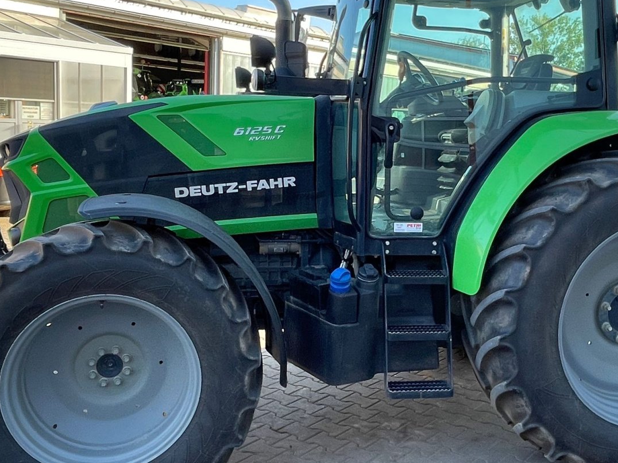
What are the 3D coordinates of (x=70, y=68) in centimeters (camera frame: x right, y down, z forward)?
(-414, -285, 1172)

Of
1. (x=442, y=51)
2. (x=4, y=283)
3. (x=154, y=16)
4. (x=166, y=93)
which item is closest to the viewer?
(x=4, y=283)

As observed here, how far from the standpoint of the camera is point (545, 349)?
2724 millimetres

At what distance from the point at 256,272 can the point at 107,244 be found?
60 cm

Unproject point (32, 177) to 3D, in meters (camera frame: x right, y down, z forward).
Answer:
(-1.25, -0.25, 3.07)

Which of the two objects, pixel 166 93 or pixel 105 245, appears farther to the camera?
pixel 166 93

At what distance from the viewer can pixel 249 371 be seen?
108 inches

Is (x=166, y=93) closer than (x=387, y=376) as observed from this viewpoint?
No

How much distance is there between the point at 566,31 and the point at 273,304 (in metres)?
1.90

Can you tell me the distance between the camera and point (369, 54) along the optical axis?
2909 millimetres

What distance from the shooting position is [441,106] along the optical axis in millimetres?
3012

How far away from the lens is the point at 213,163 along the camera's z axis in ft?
10.1

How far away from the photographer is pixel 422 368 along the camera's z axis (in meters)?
3.00

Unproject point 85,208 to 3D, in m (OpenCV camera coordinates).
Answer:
(-0.89, -0.09, 2.71)

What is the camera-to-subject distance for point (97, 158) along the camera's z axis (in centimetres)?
304

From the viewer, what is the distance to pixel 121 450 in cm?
282

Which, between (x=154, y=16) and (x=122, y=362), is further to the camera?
(x=154, y=16)

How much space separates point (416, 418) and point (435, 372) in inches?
14.5

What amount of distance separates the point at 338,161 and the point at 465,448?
157 cm

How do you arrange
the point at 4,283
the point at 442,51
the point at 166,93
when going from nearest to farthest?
1. the point at 4,283
2. the point at 442,51
3. the point at 166,93

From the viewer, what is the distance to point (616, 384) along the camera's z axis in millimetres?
3007

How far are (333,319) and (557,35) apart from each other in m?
1.74

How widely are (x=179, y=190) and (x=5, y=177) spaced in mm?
843
